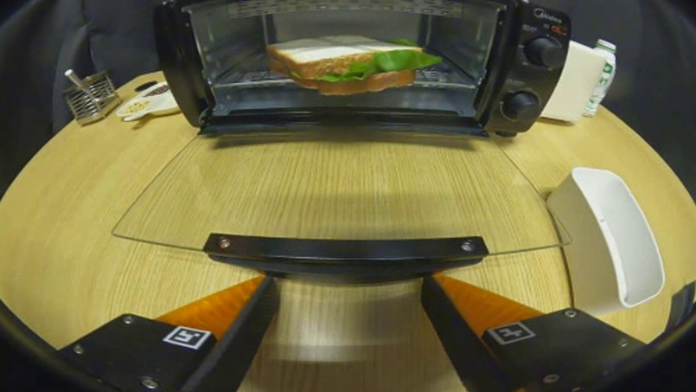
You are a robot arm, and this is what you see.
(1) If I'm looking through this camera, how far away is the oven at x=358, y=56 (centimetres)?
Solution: ~18.3 centimetres
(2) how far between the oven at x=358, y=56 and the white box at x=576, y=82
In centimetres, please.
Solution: ~30.1 centimetres
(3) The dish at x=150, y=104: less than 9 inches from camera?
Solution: nope
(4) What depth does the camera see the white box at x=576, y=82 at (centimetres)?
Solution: ~24.6 centimetres
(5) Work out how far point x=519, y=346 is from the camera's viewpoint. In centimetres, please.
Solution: ~6.6 centimetres
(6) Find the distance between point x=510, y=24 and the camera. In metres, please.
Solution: ~0.158 metres
